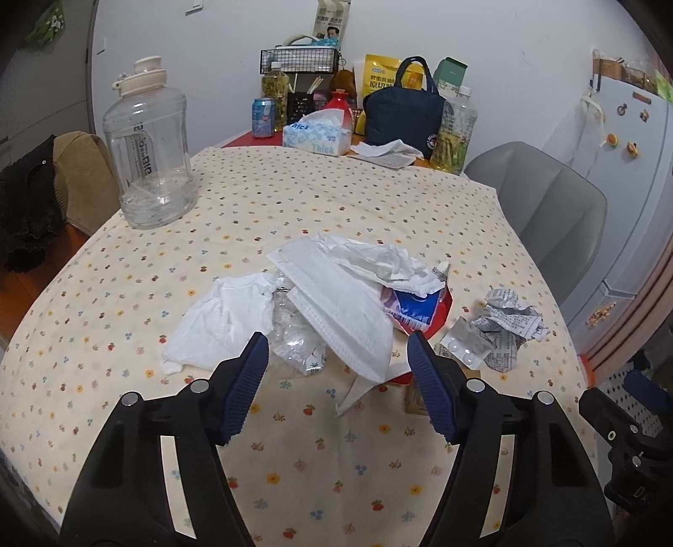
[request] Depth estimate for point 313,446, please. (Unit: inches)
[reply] About 5.3 in.
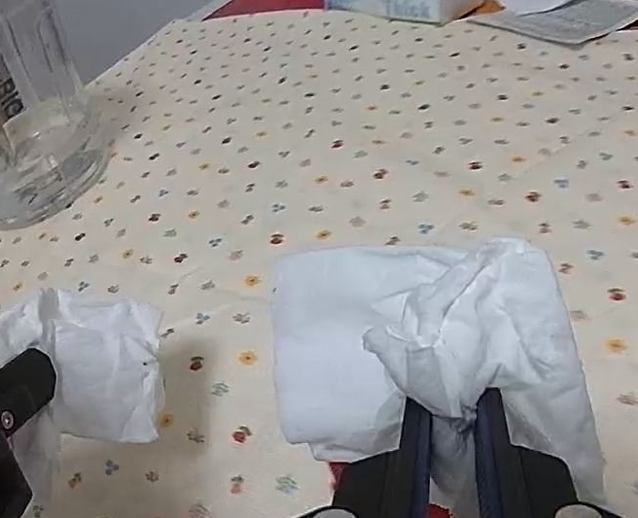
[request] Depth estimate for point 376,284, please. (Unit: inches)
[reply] About 6.1 in.
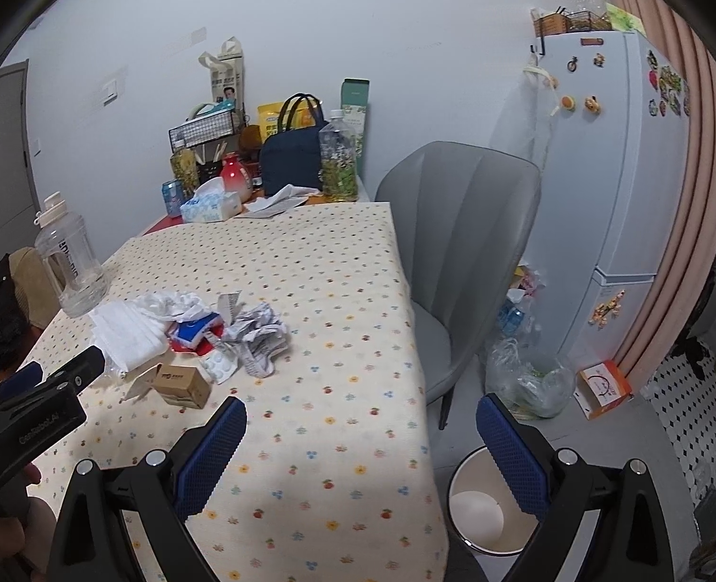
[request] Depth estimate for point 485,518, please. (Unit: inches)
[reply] About 19.6 in.
